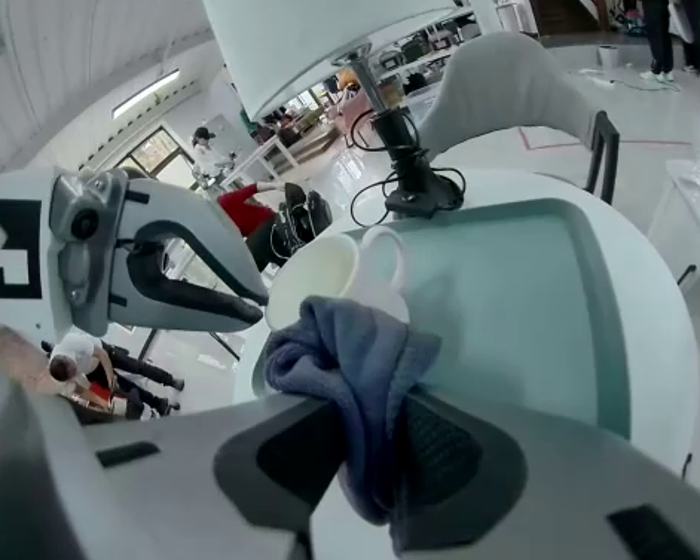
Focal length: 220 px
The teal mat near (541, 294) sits fourteen centimetres from the camera.
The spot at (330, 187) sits two hundred thirty-three centimetres from the camera.
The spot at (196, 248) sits twelve centimetres from the camera.
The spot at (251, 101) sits fourteen centimetres from the camera.
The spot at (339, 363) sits ten centimetres from the camera.
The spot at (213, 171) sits two hundred sixty-five centimetres from the camera.
